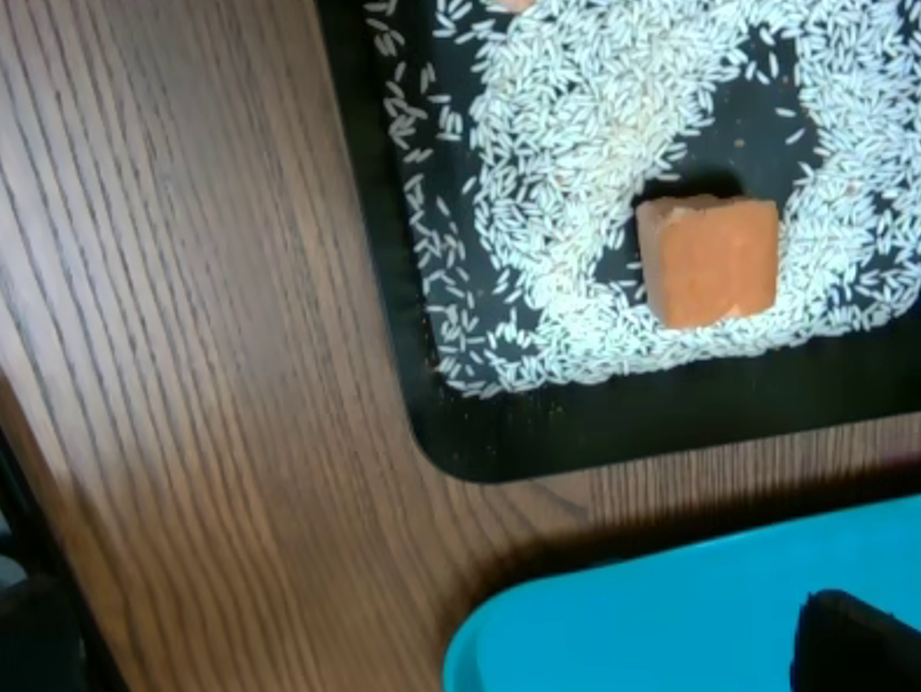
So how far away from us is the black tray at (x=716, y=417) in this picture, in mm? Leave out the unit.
261

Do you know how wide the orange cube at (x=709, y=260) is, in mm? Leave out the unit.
39

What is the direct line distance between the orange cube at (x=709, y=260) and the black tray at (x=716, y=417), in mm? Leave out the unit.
63

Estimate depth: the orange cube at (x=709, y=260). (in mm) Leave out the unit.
225

